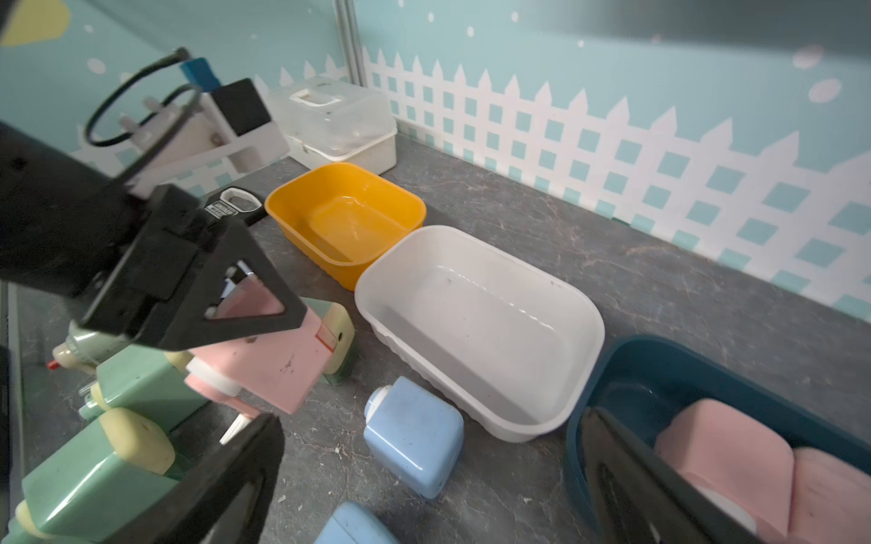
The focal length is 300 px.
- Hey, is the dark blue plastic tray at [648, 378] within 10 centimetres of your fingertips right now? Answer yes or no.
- No
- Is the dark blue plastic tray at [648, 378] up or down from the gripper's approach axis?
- Down
